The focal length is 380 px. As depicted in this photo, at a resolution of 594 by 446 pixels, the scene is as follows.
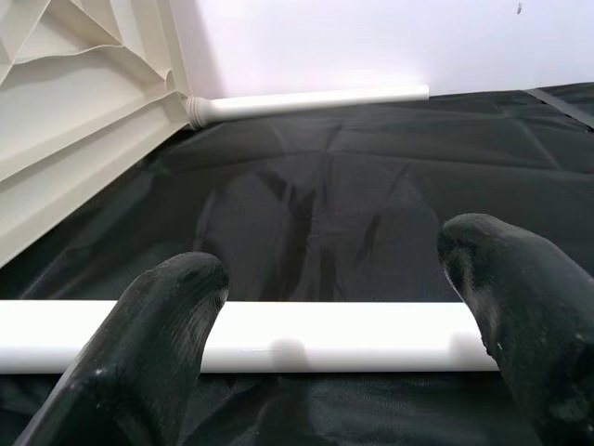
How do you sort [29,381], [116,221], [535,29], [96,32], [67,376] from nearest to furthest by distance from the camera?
[67,376] < [29,381] < [116,221] < [96,32] < [535,29]

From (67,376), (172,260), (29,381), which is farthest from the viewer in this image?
(29,381)

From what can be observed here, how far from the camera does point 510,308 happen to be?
7.0 centimetres

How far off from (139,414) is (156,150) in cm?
45.9

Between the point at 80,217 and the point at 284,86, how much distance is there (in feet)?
1.355

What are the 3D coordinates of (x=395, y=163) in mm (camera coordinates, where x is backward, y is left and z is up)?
(-343, -91, 49)

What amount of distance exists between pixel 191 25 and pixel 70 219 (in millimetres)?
428

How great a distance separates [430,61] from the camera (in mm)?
570

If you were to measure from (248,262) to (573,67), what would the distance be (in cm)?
58.9

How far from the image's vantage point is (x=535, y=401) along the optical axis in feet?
0.215

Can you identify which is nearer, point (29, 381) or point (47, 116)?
point (29, 381)

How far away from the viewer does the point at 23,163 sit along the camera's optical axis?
28.4cm

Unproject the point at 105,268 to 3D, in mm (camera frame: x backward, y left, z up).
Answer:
(-231, 119, -33)

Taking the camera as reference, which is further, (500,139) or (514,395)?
(500,139)

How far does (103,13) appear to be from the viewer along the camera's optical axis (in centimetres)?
38.1

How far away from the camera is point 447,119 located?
467 millimetres

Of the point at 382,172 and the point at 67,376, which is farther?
the point at 382,172

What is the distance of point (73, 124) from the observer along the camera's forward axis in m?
0.341

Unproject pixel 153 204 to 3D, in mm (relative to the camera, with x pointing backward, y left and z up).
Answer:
(-311, 119, 10)

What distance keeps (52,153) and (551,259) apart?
357mm

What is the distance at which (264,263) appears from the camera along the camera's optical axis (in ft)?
0.723

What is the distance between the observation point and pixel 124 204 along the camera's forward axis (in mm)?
318

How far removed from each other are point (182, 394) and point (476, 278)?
67 mm
